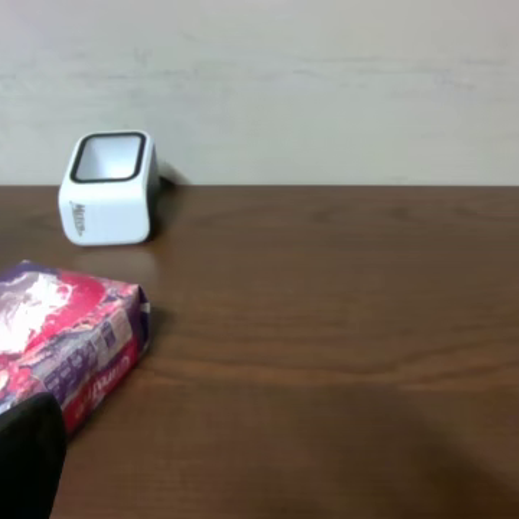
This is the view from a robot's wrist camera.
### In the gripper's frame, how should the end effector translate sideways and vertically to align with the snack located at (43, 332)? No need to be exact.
Left by 0.15 m, then down by 0.09 m

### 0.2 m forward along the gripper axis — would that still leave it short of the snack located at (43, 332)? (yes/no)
No

